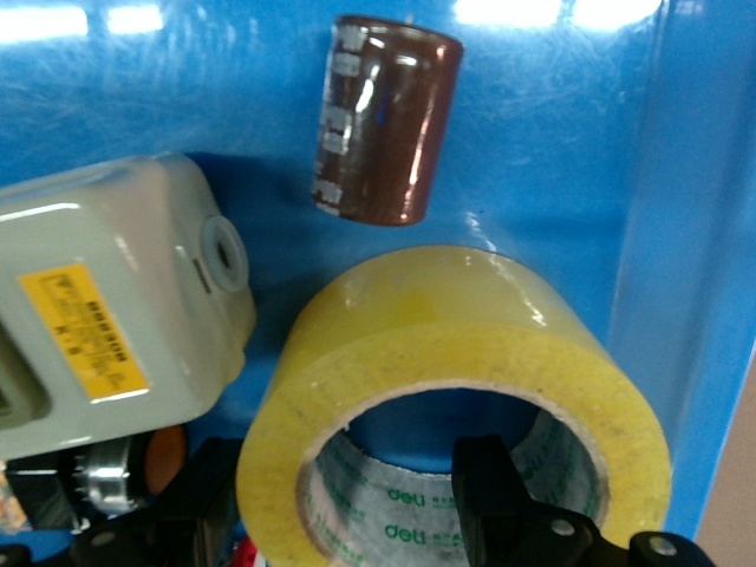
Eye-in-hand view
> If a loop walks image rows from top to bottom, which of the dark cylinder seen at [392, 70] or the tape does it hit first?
the dark cylinder
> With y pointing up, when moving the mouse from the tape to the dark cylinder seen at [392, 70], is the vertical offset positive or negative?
positive
